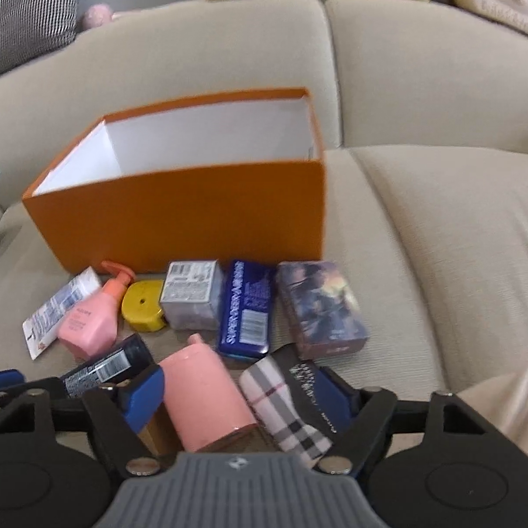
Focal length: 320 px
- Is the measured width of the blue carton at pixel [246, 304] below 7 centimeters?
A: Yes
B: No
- A
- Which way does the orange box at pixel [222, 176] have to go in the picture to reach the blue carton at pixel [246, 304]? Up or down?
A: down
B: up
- A
